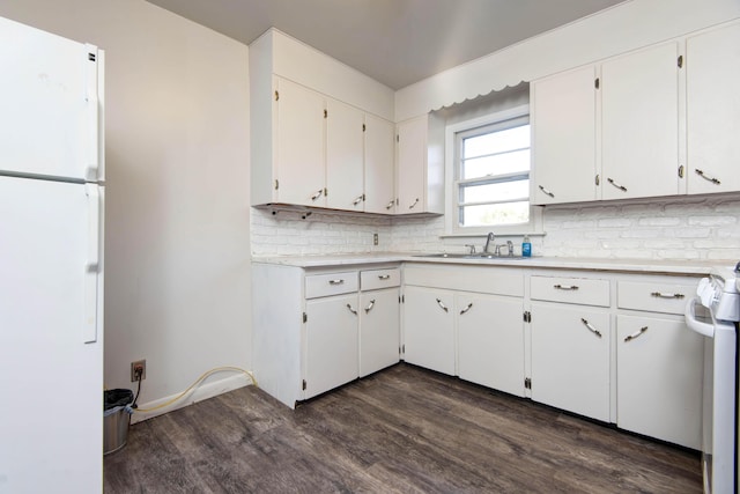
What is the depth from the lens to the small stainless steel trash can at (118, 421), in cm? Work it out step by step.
Opposite edges: (118, 388), (117, 450)
Physical size across the line of sight ~ 31.9 cm
Size in pixels = sqrt((118 - 117)**2 + (450 - 388)**2) = 62 px
Focal length ~ 340 px
Distance from the camera = focal length * physical size / size in pixels = 340 * 31.9 / 62 = 174.9 cm
